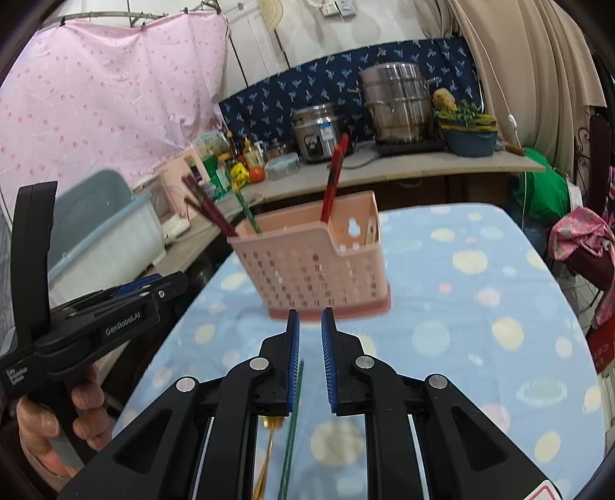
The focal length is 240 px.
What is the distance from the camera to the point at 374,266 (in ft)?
0.885

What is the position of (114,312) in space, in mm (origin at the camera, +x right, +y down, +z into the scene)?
(-101, 28, 91)

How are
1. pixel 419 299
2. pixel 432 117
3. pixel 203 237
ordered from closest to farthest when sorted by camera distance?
pixel 419 299
pixel 203 237
pixel 432 117

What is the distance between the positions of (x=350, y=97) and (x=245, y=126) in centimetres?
64.0

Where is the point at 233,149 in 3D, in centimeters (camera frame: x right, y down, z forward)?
(-41.1, -59.8, 116.1)

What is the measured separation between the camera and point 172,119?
2.871ft

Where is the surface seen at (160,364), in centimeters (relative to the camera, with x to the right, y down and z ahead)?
(-26.9, 19.1, 33.8)

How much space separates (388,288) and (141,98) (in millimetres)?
1158

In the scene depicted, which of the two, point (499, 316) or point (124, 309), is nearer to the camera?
point (124, 309)

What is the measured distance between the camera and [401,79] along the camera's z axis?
623 millimetres

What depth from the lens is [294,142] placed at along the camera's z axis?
1.175 metres

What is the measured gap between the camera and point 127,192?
540 mm

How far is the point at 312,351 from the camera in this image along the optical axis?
0.291m

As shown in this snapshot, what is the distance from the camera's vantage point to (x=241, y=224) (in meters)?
0.329

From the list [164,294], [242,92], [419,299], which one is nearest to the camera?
[164,294]

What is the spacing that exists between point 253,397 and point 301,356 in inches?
9.41

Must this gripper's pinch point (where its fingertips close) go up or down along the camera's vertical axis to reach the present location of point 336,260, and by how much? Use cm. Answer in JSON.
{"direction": "up", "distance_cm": 3.4}

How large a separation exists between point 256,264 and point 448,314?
25.7cm

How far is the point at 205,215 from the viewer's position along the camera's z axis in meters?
0.277

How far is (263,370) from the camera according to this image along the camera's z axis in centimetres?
7.3

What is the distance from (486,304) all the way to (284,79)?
1318 millimetres

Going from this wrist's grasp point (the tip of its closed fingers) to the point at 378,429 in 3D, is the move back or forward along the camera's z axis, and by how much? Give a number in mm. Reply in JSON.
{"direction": "back", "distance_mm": 81}

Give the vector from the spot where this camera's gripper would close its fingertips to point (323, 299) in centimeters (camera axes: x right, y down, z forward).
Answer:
(1.8, 1.7, 17.9)

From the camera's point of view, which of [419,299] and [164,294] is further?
[419,299]

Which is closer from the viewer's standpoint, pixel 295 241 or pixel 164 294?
pixel 164 294

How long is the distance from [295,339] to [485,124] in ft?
2.864

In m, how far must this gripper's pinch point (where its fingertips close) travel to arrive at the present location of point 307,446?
0.165
